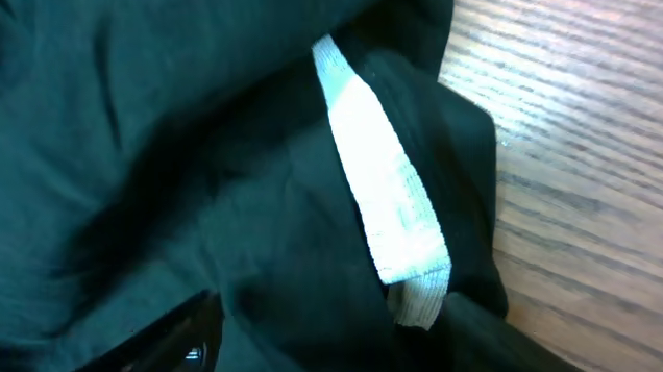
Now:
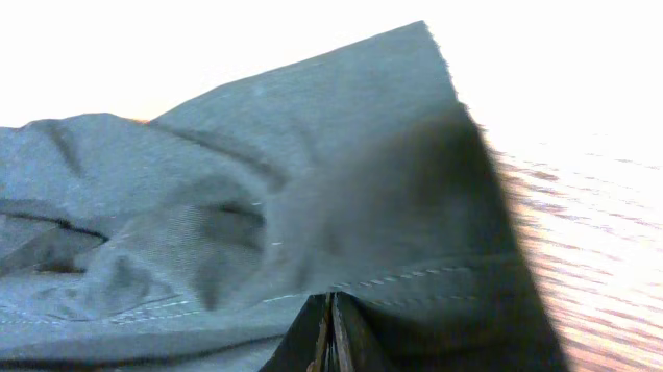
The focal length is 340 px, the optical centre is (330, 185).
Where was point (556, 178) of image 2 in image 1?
out of view
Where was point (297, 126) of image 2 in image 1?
out of view
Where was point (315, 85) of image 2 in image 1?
out of view
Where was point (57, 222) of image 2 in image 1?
out of view
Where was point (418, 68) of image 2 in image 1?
out of view
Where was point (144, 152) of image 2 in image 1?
out of view
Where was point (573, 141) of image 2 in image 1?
out of view
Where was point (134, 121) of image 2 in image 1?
out of view
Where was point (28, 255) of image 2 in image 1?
out of view
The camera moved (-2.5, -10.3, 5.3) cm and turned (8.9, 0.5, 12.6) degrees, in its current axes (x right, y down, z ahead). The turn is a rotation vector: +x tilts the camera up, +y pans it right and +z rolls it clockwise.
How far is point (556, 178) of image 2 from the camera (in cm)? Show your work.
Same point in image 1: out of view, so can't triangulate
Depth ≈ 8.7 cm
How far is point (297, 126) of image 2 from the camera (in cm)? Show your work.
Same point in image 1: out of view, so can't triangulate
Depth ≈ 10.9 cm
